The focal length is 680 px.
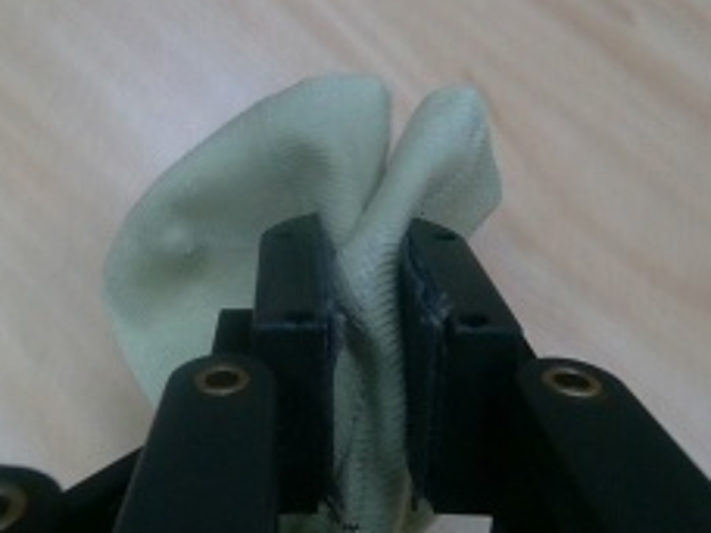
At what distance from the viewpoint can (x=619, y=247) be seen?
190 mm

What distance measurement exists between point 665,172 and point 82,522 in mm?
187

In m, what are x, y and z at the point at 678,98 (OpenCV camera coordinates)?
(0.097, -0.051, 0.213)

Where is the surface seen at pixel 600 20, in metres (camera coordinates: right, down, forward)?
(0.076, -0.078, 0.219)

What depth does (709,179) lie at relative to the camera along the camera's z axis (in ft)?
0.671

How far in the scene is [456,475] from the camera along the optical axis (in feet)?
0.266

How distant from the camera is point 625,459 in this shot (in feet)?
0.207

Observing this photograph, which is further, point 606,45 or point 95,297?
point 606,45

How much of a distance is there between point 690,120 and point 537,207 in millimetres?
62

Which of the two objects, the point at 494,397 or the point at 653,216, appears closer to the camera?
the point at 494,397

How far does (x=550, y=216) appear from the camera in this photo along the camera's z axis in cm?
18.8

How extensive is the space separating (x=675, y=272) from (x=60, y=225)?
16.0 cm

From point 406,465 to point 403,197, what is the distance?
38 millimetres

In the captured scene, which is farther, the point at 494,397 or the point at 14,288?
the point at 14,288

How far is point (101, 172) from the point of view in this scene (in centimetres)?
16.6

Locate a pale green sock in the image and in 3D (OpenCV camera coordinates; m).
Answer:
(285, 185), at (-0.011, -0.013, 0.108)

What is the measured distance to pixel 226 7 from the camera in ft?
0.630

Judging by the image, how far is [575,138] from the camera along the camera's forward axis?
20.0cm
